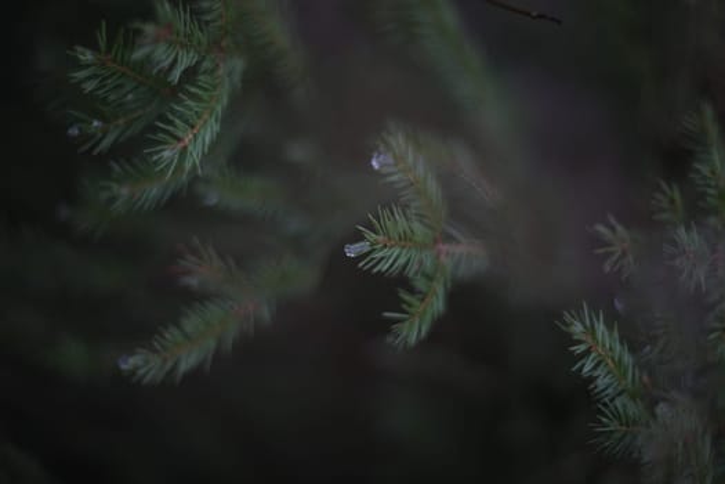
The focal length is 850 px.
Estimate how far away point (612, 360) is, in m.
0.36
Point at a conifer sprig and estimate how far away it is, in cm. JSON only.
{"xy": [414, 235], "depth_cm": 37.1}
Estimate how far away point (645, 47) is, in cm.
49.7
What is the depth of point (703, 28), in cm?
46.4
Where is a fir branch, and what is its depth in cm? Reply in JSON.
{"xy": [608, 379], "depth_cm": 35.7}
